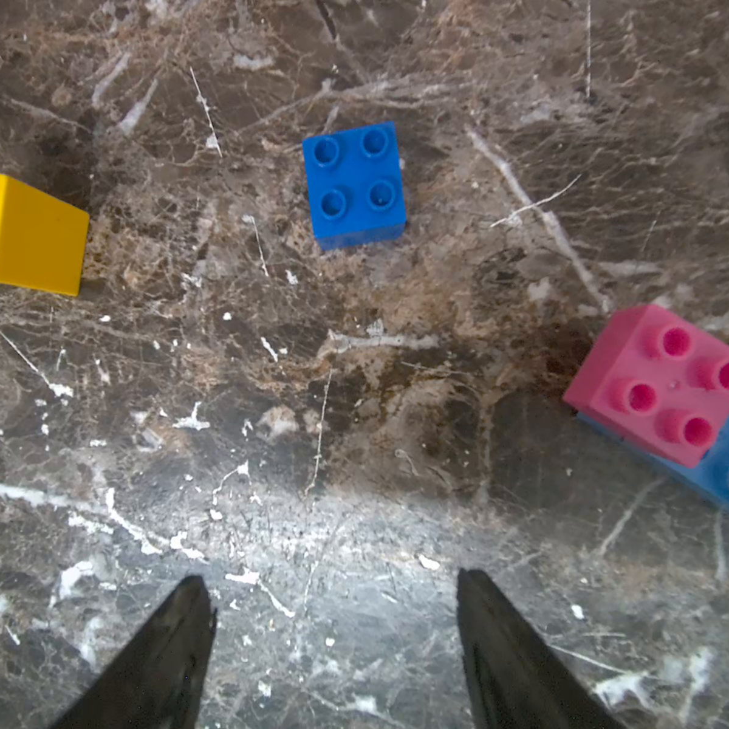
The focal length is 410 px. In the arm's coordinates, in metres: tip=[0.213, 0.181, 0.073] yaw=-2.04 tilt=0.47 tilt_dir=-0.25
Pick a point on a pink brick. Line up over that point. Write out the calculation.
Pink brick: pixel (661, 381)
Spot straight below the gripper: (354, 500)
Offset right in the picture ≈ 0.087 m
Offset up in the picture ≈ 0.047 m
Picture right, in the arm's axes = (cos(yaw), sin(yaw)) = (cos(-2.04), sin(-2.04)) = (-0.452, -0.892)
Picture up, in the arm's axes = (-sin(yaw), cos(yaw)) = (0.892, -0.452)
Move = offset right * picture right + offset up * picture up = 0.087 * (-0.452, -0.892) + 0.047 * (0.892, -0.452) = (0.003, -0.099) m
Target = tip + move = (0.213, 0.181) + (0.003, -0.099) = (0.216, 0.082) m
Length of the move = sqrt(0.003^2 + (-0.099)^2) = 0.099 m
Lined up before moving (within 0.02 m)? 0.099 >= 0.02, so no
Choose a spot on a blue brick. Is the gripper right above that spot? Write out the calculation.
Blue brick: pixel (350, 160)
Spot straight below the gripper: (354, 500)
Offset right in the picture ≈ 0.000 m
Offset up in the picture ≈ 0.113 m
Picture right, in the arm's axes = (cos(yaw), sin(yaw)) = (cos(-2.04), sin(-2.04)) = (-0.452, -0.892)
Picture up, in the arm's axes = (-sin(yaw), cos(yaw)) = (0.892, -0.452)
Move = offset right * picture right + offset up * picture up = 0.000 * (-0.452, -0.892) + 0.113 * (0.892, -0.452) = (0.101, -0.051) m
Target = tip + move = (0.213, 0.181) + (0.101, -0.051) = (0.314, 0.130) m
Length of the move = sqrt(0.101^2 + (-0.051)^2) = 0.113 m
Lined up (within 0.02 m)? 0.113 >= 0.02, so no
